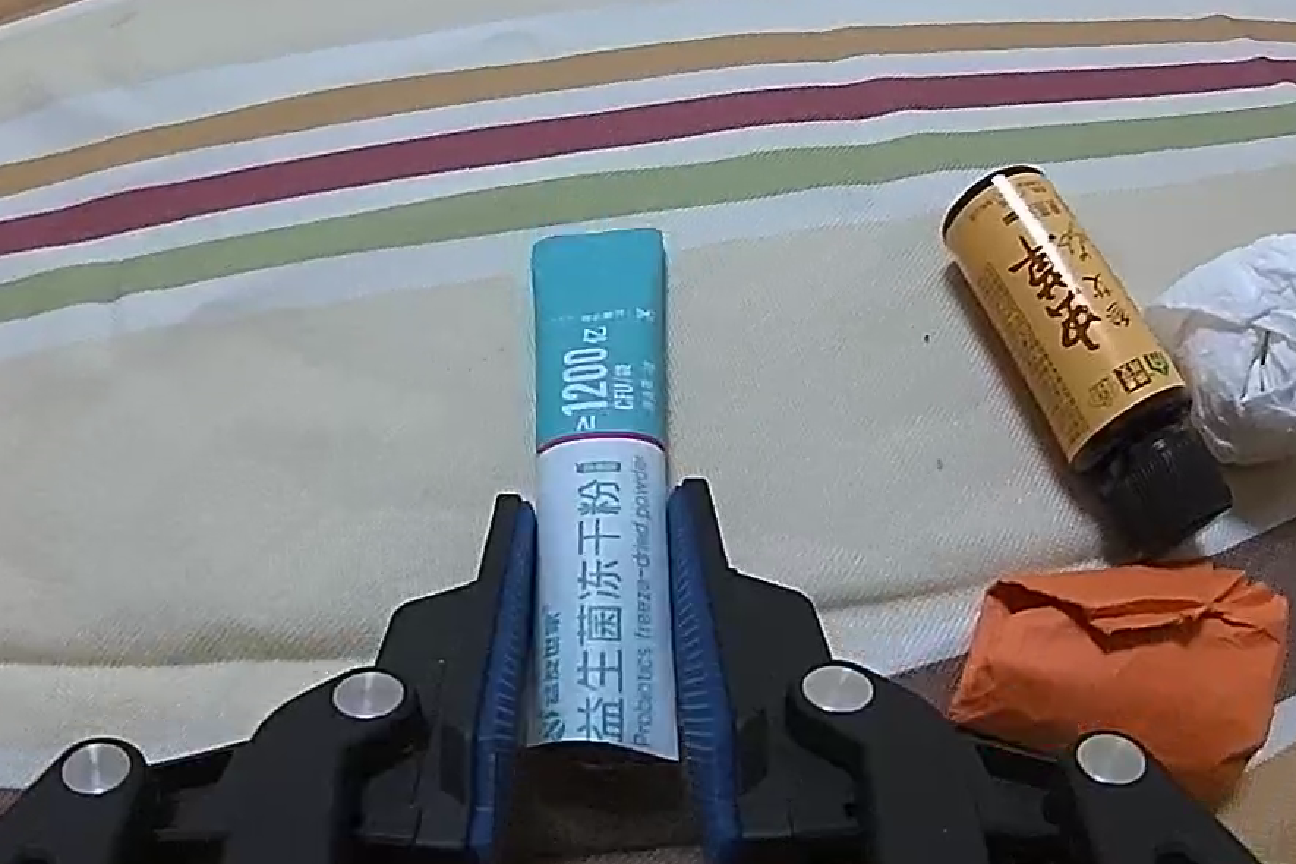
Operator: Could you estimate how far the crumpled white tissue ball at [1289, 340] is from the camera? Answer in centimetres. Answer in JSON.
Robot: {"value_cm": 12}
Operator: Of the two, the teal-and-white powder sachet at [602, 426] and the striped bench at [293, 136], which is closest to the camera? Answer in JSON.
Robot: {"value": "teal-and-white powder sachet"}
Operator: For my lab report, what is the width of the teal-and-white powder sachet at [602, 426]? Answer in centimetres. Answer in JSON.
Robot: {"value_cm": 2}
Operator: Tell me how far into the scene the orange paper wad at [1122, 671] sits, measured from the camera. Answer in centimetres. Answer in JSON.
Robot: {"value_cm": 10}
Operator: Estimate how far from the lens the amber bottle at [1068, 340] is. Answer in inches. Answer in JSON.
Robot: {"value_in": 5}
